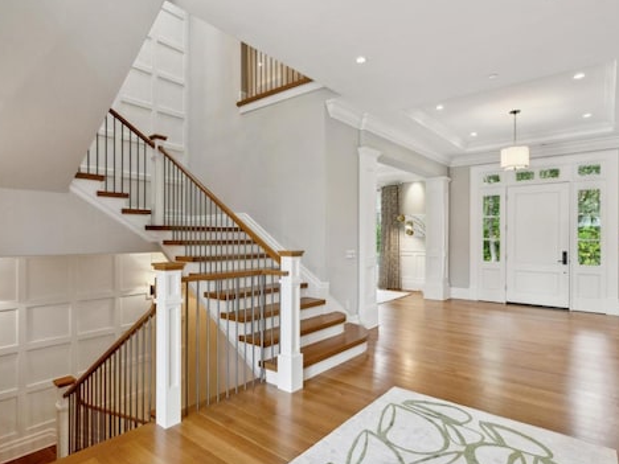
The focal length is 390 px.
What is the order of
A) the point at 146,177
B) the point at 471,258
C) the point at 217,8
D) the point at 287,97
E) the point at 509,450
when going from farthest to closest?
the point at 471,258 → the point at 146,177 → the point at 287,97 → the point at 217,8 → the point at 509,450

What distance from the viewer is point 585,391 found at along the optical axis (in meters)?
3.30

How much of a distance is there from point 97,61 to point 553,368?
4820 mm

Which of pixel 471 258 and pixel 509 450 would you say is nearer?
pixel 509 450

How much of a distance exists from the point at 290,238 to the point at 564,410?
3201mm

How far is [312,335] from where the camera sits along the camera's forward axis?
13.2 feet

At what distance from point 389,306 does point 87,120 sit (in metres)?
5.63

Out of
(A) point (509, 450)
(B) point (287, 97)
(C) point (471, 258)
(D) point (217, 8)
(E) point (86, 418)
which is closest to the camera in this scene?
(A) point (509, 450)

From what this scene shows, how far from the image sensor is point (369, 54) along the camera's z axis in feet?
11.6

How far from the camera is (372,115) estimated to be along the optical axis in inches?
204

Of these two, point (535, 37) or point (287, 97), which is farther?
point (287, 97)

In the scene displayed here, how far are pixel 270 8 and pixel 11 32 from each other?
5.50ft

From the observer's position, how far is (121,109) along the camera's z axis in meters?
5.75

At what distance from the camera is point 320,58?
3609 mm

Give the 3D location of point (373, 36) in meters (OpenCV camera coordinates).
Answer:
(0.53, -1.63, 3.22)

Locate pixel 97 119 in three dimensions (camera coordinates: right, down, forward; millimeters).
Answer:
(-1786, -945, 3189)

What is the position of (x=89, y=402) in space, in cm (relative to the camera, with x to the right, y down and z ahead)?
(-229, 177, 394)

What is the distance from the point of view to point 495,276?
740 cm

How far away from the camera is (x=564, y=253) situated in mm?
6706

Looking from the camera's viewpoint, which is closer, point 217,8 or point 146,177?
point 217,8

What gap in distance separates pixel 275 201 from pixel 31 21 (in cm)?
321

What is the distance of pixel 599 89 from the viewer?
463 cm

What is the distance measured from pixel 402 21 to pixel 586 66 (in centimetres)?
207
